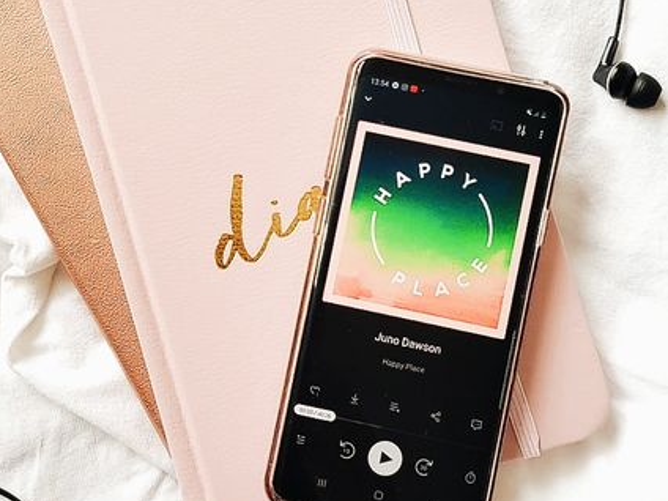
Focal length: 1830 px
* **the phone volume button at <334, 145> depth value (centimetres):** 61.2
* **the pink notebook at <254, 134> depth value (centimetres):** 62.4
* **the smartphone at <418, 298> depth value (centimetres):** 61.3
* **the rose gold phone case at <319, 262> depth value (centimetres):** 61.3
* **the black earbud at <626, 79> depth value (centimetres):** 63.4
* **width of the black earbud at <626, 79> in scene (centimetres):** 1.2
